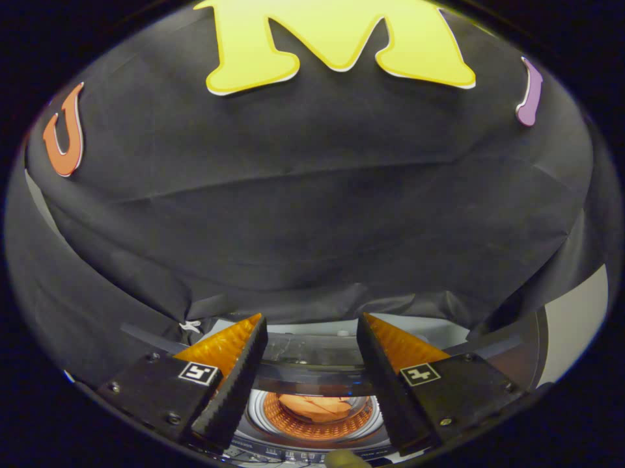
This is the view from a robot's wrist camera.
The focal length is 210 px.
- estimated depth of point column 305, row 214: 41.9cm
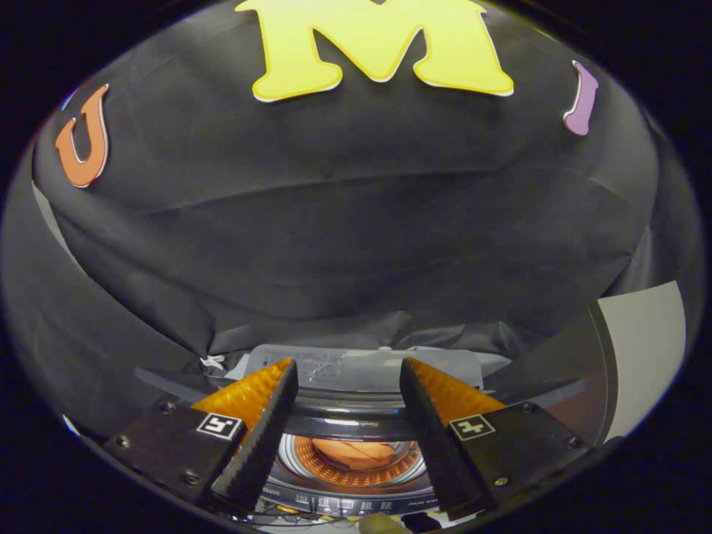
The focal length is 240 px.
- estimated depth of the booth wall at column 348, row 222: 45.1cm
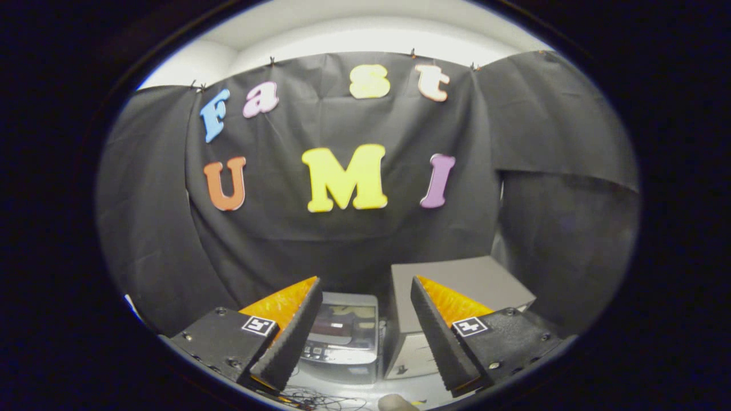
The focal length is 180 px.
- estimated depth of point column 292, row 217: 82.0cm
